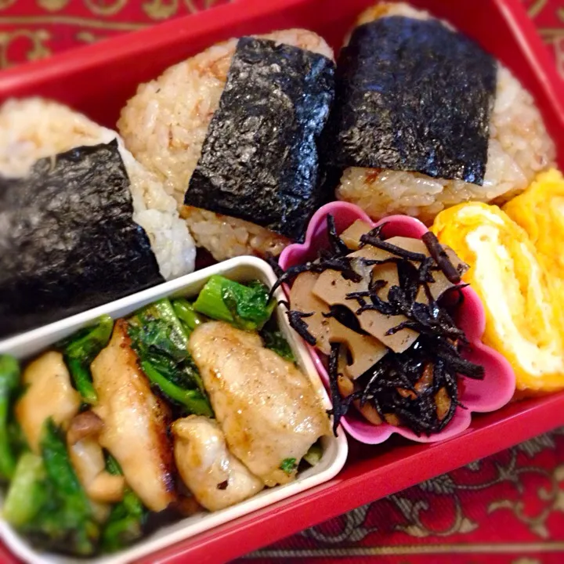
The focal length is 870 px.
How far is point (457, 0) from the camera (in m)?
0.261
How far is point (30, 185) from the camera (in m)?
0.210
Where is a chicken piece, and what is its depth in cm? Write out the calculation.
Position in the image: (133, 421)
Edge pixels: (116, 321), (158, 511)
Span in the image = sqrt((158 - 116)^2 + (511 - 321)^2) = 195 px
Actual span ≈ 4.6 cm
Depth = focal length * actual span / span in the image = 870 * 4.6 / 195 = 20.5 cm
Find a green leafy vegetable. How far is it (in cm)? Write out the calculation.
Position in the image: (51, 499)
Edge pixels: (46, 421), (68, 552)
Span in the image = sqrt((68 - 46)^2 + (552 - 421)^2) = 133 px
Actual span ≈ 3.0 cm
Depth = focal length * actual span / span in the image = 870 * 3.0 / 133 = 19.6 cm
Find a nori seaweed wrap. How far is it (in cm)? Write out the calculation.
Position in the image: (267, 139)
Edge pixels: (250, 220), (286, 45)
Span in the image = sqrt((286 - 250)^2 + (220 - 45)^2) = 179 px
Actual span ≈ 4.6 cm
Depth = focal length * actual span / span in the image = 870 * 4.6 / 179 = 22.4 cm
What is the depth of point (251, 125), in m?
0.222
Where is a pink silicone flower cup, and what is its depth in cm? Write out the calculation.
Position in the image: (468, 321)
Edge pixels: (319, 208), (475, 410)
Span in the image = sqrt((475 - 319)^2 + (410 - 208)^2) = 255 px
Actual span ≈ 6.5 cm
Depth = focal length * actual span / span in the image = 870 * 6.5 / 255 = 22.2 cm
